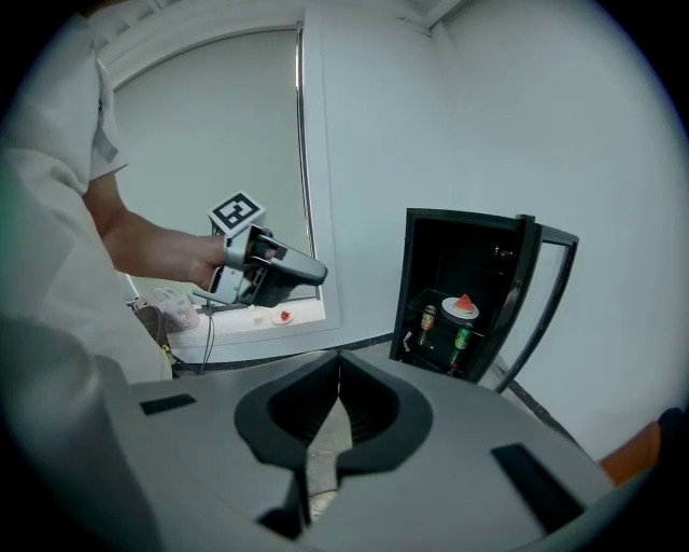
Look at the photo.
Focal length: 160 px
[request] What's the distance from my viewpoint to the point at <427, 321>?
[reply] 748 millimetres
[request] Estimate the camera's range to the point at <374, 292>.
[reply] 1068 millimetres
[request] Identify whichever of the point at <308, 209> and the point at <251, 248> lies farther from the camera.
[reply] the point at <308, 209>
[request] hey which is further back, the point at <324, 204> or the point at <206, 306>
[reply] the point at <206, 306>
